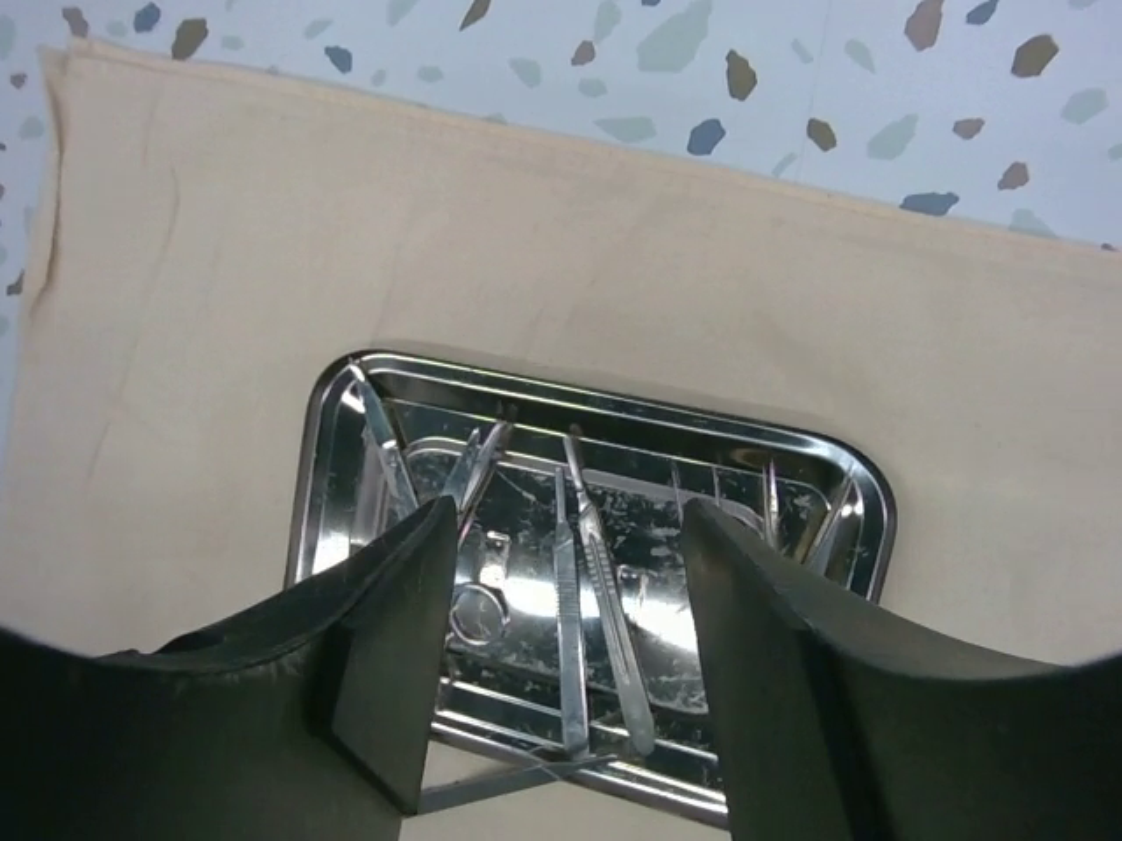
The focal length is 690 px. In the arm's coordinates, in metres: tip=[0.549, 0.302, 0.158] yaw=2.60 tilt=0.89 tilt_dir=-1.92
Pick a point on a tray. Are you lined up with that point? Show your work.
Tray: at (653, 454)
Going straight down, the gripper lands at: (646, 473)
Error right in the image ≈ 0.003 m
Error up in the image ≈ 0.009 m
Image right, in the arm's axes = (cos(yaw), sin(yaw)) = (cos(2.60), sin(2.60)) = (-0.857, 0.516)
Image up, in the arm's axes = (-sin(yaw), cos(yaw)) = (-0.516, -0.857)
Move = error right × image right + error up × image up = 0.003 × (-0.857, 0.516) + 0.009 × (-0.516, -0.857) = (-0.007, -0.006) m
Goal = tip + move = (0.549, 0.302) + (-0.007, -0.006) = (0.542, 0.296) m
Distance to move = √((-0.007)² + (-0.006)²) = 0.009 m
Lined up (within 0.02 m)? 0.009 < 0.02, so yes
